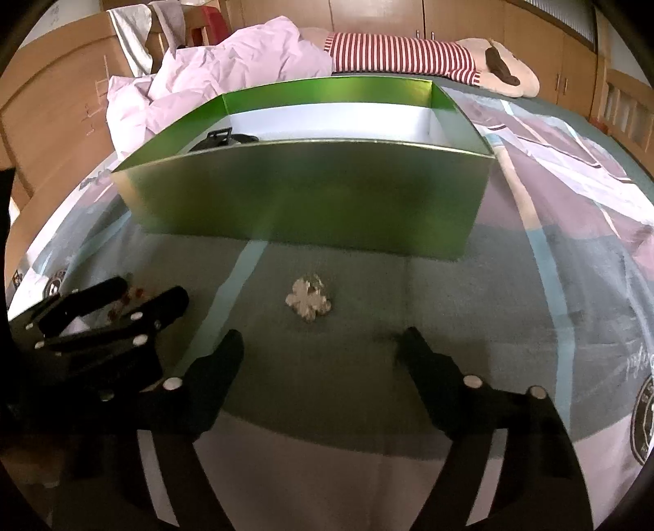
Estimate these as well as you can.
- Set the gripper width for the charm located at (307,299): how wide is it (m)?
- approximately 0.019 m
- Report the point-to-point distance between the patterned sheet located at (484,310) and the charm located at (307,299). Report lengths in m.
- approximately 0.098 m
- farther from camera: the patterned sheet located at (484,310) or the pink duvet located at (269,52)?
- the pink duvet
